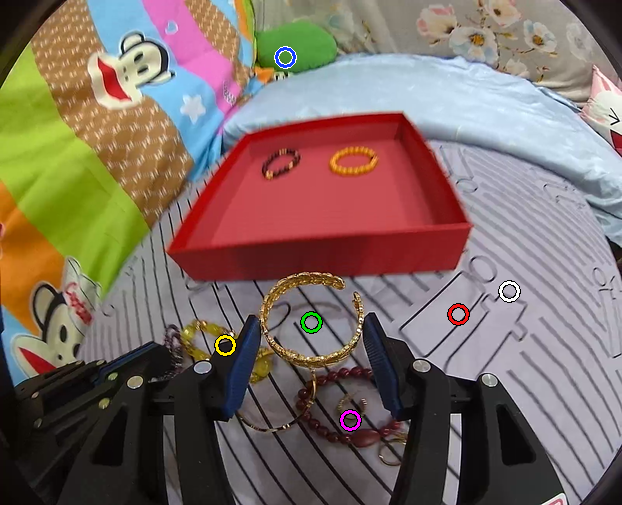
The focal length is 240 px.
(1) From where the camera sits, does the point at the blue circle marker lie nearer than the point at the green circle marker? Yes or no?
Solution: no
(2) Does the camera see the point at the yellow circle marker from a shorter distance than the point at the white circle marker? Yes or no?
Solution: yes
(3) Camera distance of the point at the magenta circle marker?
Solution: About 12.7 cm.
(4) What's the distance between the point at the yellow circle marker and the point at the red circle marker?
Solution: I get 15.3 cm.
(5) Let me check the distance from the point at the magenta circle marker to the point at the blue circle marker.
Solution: Looks like 103.1 cm.
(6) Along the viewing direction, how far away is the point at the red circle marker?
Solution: Approximately 14.9 cm.
